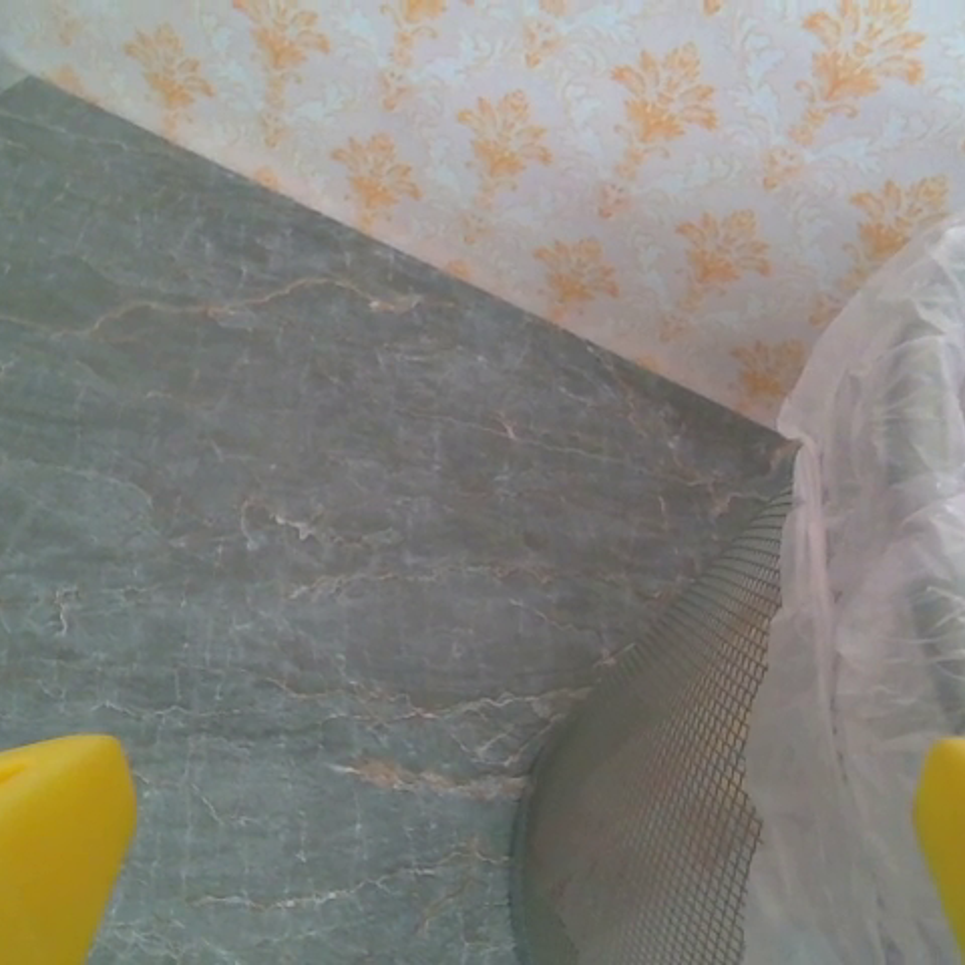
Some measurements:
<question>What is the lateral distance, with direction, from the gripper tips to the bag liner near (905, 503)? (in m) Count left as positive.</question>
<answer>-0.062</answer>
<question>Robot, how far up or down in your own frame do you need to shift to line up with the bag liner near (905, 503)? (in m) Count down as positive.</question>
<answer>-0.014</answer>
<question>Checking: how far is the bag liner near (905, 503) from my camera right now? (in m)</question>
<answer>0.128</answer>
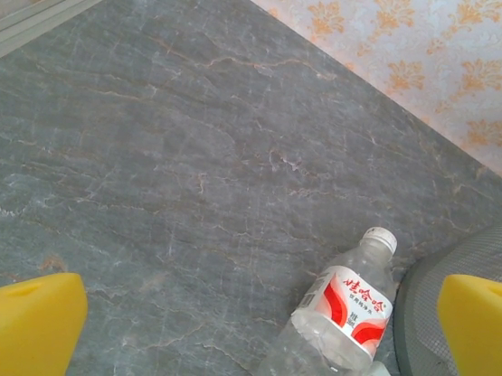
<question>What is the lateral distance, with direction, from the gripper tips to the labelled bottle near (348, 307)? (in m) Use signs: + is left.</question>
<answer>-0.068</answer>
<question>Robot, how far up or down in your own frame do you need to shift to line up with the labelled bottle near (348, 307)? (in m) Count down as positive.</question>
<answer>0.151</answer>
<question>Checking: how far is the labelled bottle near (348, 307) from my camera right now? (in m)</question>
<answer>0.274</answer>
